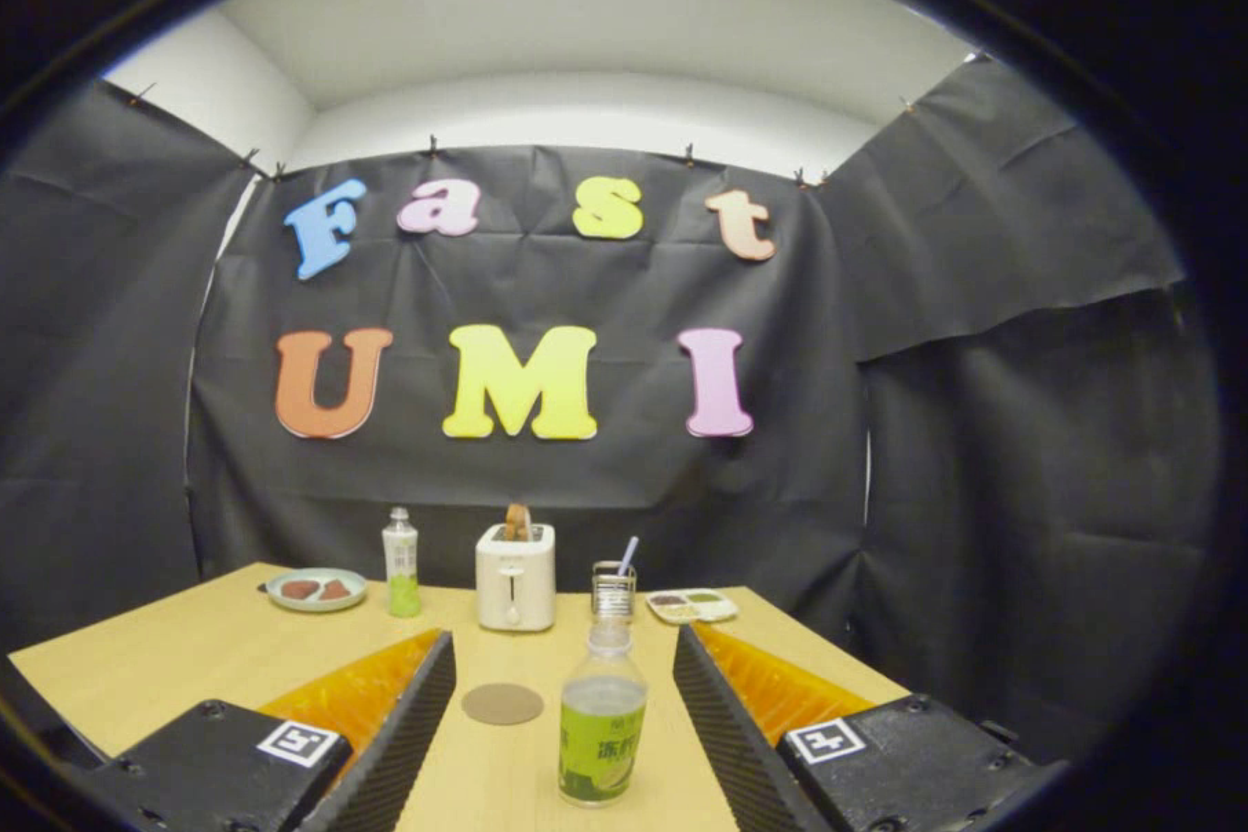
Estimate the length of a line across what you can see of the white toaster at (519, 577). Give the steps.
True size ≈ 12.0 cm
Endpoints: (475, 577), (554, 577)
Apparent size = 554 - 475 = 79 px
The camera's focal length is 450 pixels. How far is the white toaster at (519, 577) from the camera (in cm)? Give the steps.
Depth = focal length × true size / apparent size = 450 × 12.0 / 79 = 68.4 cm
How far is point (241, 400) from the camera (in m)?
0.88
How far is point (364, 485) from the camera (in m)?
0.91
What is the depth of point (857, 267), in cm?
90.3
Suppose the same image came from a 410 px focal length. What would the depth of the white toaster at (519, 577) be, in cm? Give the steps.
Depth = focal length × true size / apparent size = 410 × 12.0 / 79 = 62.3 cm
